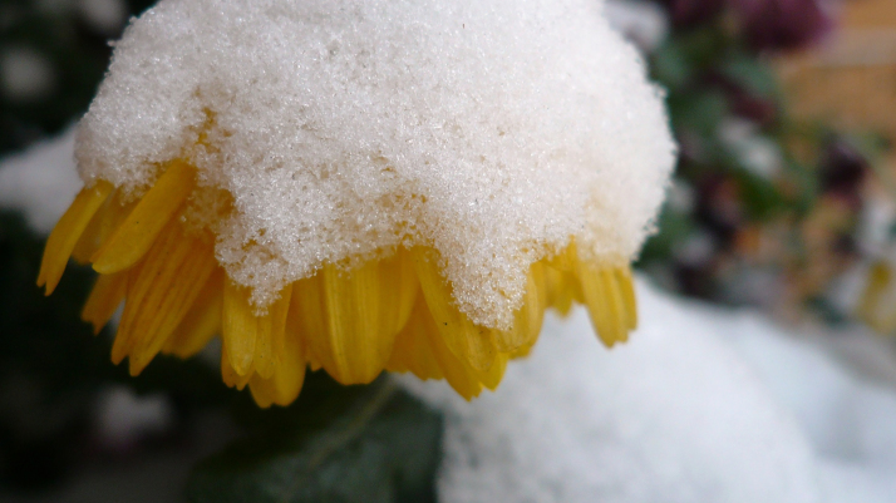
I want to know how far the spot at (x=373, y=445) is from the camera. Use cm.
Around 10.3 cm.
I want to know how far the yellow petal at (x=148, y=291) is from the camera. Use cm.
Around 7.8 cm.
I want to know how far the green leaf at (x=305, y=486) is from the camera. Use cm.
Around 9.7 cm.
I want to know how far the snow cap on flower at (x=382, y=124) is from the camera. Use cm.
Around 7.9 cm.
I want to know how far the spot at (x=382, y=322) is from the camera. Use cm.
Around 7.6 cm.
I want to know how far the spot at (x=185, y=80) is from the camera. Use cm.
Around 8.3 cm.
